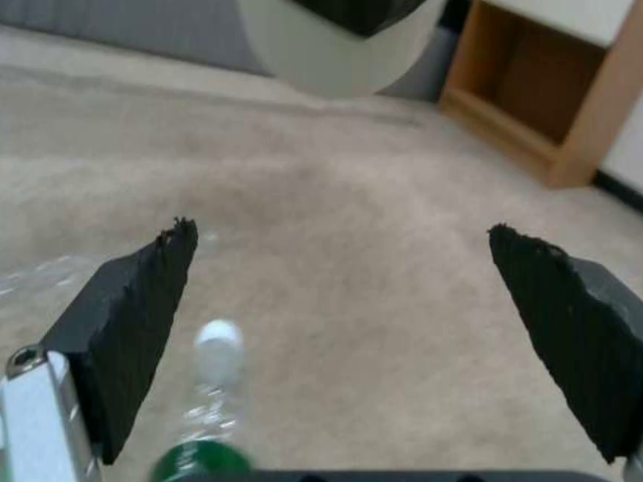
Q1. How far from the camera would you say the bottle at (x=208, y=403) is? A rough figure will do.
A1. Roughly 0.26m.

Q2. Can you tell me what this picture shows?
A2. A blurry close view from a gripper shows its dark open fingers, a clear object with a white end and a green part, and an open wooden shelf unit in the background.

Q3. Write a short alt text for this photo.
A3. Two black gripper fingers held open over a beige surface with clear plastic items on it.

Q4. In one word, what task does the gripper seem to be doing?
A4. Grasping

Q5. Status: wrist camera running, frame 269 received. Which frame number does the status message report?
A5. Frame 269

